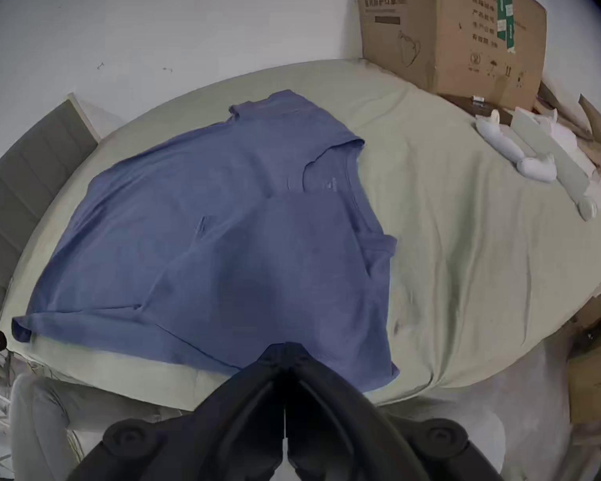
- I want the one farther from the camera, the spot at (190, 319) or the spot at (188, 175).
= spot at (188, 175)
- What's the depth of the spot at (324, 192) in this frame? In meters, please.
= 0.258
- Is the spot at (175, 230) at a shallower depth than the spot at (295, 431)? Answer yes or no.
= No
